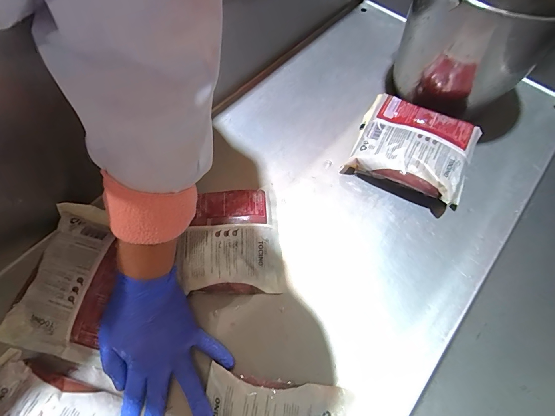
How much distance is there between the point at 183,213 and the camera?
1.014 ft

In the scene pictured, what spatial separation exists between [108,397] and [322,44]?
24.78 inches

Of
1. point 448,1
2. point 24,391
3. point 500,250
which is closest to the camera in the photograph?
point 24,391

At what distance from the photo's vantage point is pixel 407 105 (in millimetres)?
465

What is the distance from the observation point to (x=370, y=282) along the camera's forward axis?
401mm

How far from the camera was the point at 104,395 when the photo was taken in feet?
1.071

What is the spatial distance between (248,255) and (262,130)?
0.698 feet

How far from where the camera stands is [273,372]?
1.142ft

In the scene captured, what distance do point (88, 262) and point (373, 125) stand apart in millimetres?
418

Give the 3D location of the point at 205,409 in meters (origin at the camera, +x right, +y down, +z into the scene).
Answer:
(-0.073, 0.204, 0.313)

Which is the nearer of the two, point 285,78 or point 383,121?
point 383,121

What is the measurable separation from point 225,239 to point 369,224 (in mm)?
199

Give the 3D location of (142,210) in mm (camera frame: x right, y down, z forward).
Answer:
(-124, 2, 284)

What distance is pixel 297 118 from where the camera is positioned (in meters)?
0.518

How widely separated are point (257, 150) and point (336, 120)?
14.2cm

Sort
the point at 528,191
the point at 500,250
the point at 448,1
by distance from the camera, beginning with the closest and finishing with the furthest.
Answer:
the point at 448,1 → the point at 500,250 → the point at 528,191

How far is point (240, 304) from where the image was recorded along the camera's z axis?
0.382 metres

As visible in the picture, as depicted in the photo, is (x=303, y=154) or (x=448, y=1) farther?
(x=303, y=154)

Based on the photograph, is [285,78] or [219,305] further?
[285,78]

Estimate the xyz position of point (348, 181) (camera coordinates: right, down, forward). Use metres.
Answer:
(0.106, -0.040, 0.462)

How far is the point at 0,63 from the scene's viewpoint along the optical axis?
0.481 metres

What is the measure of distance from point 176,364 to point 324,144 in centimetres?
36.3

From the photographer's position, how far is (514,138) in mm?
525
